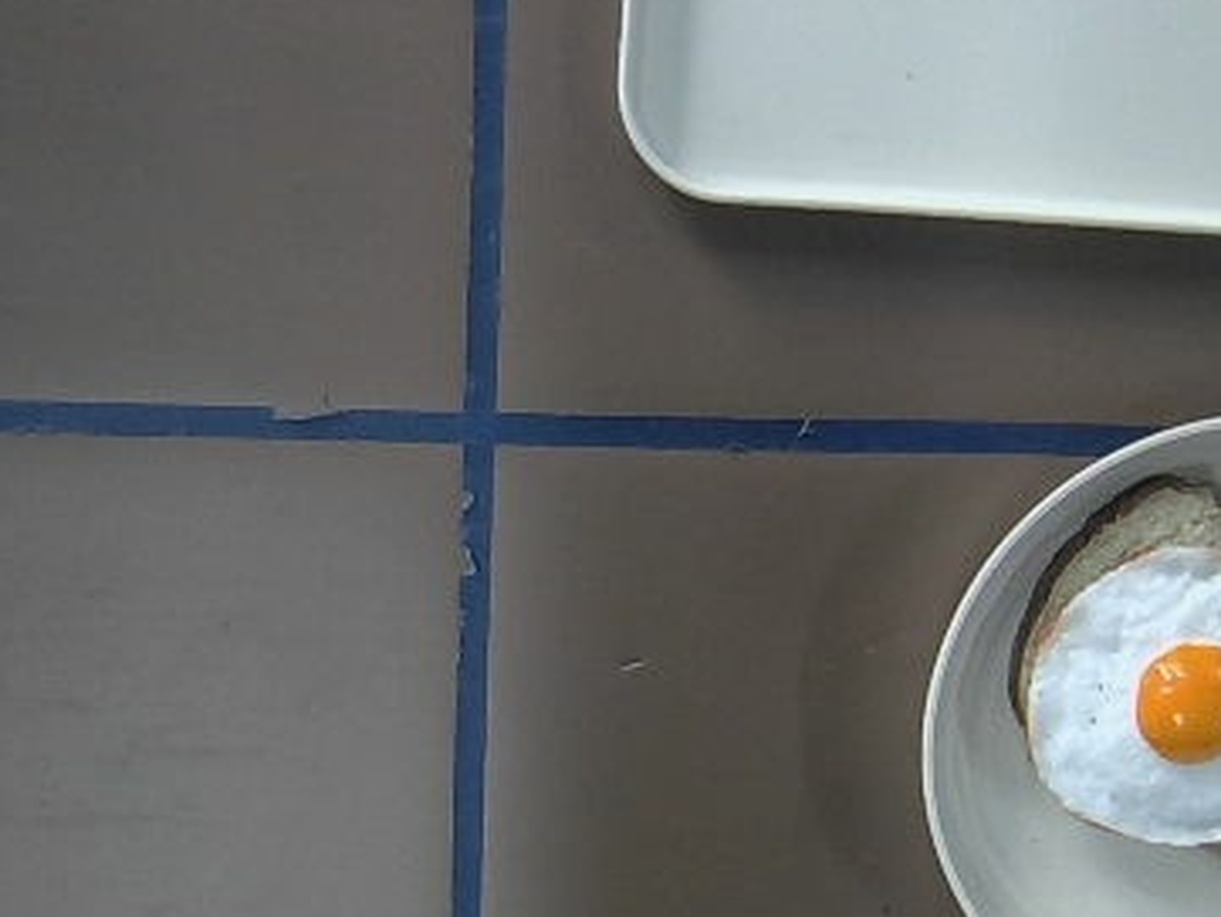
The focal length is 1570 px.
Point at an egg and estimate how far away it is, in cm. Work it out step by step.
Position in the image: (1185, 688)
Endpoints: (1183, 549), (1183, 844)
Size in pixels = 844 - 549 = 295 px
Real size ≈ 9.0 cm
Distance from the camera = focal length * real size / size in pixels = 1570 * 9.0 / 295 = 47.9 cm
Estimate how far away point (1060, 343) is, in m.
0.484
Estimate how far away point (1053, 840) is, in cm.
50.3
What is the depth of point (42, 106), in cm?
47.7
